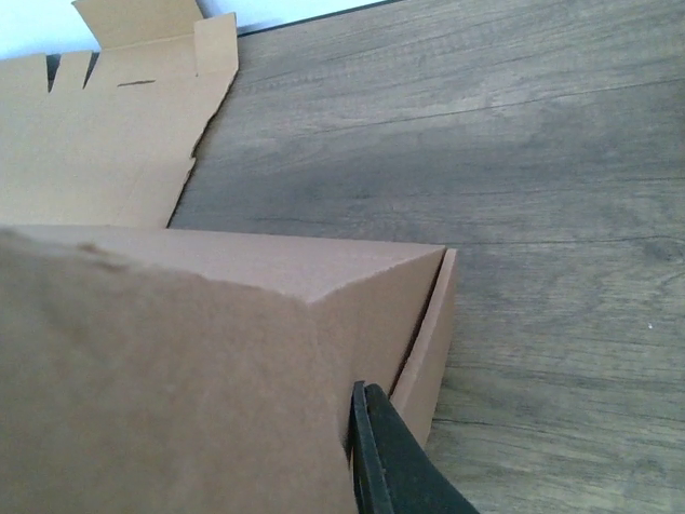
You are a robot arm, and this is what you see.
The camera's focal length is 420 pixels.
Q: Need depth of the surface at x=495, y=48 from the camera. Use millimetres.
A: Somewhere near 355 mm.
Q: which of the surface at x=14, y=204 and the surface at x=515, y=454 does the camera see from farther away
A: Probably the surface at x=14, y=204.
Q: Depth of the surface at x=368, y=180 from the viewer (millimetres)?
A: Its depth is about 326 mm.
